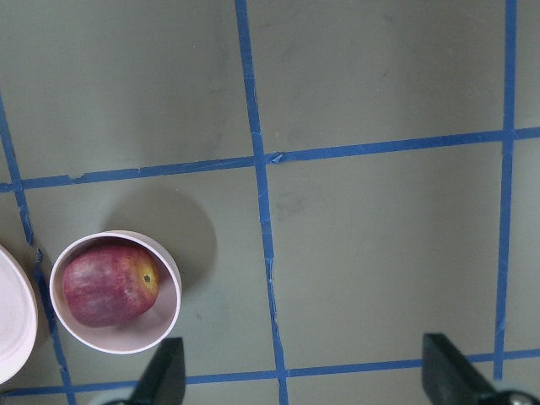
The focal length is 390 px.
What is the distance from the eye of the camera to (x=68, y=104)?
1.194 feet

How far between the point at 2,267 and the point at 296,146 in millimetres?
322

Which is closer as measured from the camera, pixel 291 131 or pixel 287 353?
pixel 291 131

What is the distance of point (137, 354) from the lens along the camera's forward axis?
428mm

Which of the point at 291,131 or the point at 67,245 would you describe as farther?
the point at 67,245

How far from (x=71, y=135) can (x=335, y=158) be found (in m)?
0.251

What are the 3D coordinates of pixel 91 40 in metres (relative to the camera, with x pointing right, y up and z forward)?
(-0.161, 0.147, 0.350)

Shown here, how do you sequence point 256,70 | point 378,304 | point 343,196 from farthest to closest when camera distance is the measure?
point 378,304 > point 343,196 > point 256,70

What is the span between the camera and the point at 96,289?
339 mm

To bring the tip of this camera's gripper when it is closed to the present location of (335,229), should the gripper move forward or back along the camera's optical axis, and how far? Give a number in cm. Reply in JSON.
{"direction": "forward", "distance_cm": 22.6}

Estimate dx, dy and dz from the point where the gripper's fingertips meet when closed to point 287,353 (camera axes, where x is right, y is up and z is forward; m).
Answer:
(0.005, -0.104, 0.261)

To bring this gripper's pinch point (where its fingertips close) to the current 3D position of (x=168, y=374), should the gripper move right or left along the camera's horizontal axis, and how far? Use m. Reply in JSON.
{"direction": "left", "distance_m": 0.045}

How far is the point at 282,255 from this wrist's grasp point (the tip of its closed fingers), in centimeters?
23.4

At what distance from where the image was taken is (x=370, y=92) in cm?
35.6

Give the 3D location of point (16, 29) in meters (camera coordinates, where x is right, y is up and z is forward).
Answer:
(-0.229, 0.157, 0.350)

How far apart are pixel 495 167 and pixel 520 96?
2.60 inches

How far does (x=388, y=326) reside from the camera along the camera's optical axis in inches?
16.15

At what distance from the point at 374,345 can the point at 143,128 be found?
32.3cm

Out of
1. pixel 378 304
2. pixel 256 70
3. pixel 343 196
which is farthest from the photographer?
pixel 378 304

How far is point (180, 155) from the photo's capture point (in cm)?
37.3

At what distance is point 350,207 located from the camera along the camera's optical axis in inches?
14.97

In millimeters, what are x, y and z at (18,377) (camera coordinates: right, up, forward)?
(-283, -195, 436)

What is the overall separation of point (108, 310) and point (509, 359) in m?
0.411

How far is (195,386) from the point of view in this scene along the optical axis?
0.434m

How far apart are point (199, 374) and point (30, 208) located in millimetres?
247

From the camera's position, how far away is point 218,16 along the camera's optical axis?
0.343 m

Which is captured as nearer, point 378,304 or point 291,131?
point 291,131
